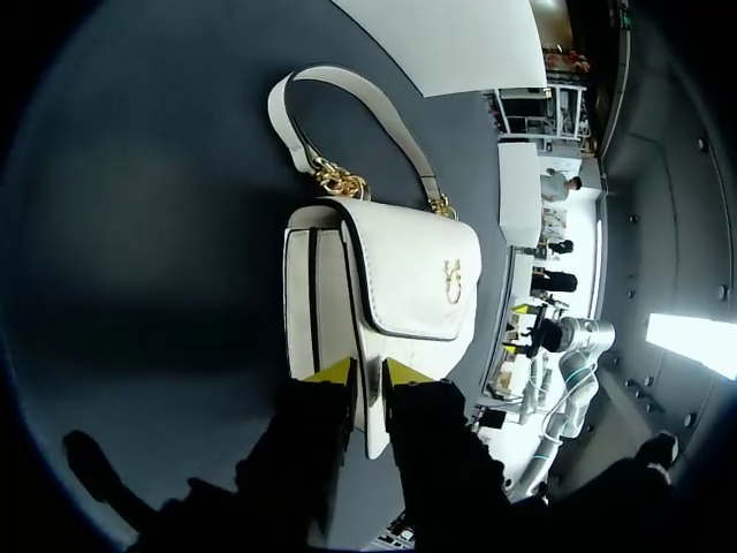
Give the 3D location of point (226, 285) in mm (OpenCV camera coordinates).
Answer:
(-69, 5, 105)

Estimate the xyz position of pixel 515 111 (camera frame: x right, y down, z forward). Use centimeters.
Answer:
(233.5, -259.1, 268.2)

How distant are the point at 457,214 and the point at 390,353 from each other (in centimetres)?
29.3

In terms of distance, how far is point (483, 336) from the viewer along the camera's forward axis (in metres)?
0.73

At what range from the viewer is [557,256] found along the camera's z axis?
4.38 meters

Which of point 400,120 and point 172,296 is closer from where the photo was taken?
point 172,296

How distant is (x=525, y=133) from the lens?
122.67 inches

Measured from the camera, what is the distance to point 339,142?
14.7 cm

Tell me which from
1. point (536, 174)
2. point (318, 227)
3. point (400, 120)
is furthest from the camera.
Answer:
point (536, 174)

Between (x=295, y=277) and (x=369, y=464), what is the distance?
279 millimetres

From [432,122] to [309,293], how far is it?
264mm

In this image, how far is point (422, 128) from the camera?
0.23 m

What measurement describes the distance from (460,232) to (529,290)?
183.7 centimetres

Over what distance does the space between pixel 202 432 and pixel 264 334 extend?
0.243 ft

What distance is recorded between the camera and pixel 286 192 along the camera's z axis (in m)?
0.12

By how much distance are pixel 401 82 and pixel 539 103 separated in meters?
4.02

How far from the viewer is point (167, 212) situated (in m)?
0.08

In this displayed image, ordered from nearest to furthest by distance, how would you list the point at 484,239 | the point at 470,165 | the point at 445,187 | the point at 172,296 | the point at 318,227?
the point at 172,296 → the point at 318,227 → the point at 445,187 → the point at 470,165 → the point at 484,239

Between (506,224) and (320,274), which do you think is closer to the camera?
(320,274)

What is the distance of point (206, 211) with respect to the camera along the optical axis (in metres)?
0.09

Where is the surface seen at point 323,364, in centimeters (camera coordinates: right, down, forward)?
(-2.5, 5.0, 12.7)

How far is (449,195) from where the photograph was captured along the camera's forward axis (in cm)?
31.7

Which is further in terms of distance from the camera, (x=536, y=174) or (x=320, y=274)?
(x=536, y=174)
